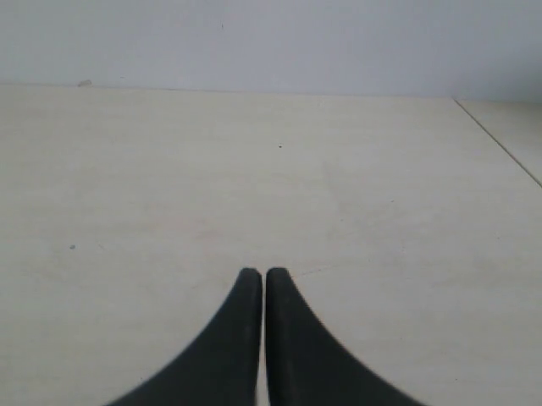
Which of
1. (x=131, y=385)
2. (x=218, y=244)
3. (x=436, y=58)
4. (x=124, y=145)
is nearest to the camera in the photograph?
(x=131, y=385)

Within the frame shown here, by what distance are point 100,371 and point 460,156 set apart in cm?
47.7

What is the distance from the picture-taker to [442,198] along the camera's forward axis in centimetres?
46.6

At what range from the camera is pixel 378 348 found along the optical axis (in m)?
0.302

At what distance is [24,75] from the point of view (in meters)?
0.617

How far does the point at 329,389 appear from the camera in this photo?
2.45 inches

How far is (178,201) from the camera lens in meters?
0.423

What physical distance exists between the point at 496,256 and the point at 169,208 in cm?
31.4

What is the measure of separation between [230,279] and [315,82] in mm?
418

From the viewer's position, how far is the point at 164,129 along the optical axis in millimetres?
544

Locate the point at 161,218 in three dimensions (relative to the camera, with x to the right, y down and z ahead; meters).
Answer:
(-0.104, 0.031, 0.400)

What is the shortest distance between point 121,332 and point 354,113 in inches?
18.08

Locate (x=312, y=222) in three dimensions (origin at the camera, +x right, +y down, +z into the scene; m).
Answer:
(0.042, 0.036, 0.412)

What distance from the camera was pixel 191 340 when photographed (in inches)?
11.65

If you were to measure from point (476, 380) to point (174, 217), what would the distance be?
279mm

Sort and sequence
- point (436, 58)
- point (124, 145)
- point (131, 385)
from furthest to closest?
point (436, 58) > point (124, 145) > point (131, 385)

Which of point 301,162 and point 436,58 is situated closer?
point 301,162

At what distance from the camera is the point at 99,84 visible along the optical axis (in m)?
0.635

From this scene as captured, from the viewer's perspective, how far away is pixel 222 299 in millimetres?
327

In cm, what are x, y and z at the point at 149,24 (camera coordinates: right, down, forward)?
(-16.7, -22.6, 58.4)

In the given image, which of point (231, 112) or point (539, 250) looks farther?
point (231, 112)

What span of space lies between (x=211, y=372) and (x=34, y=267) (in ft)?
1.074

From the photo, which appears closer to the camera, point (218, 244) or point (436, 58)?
point (218, 244)
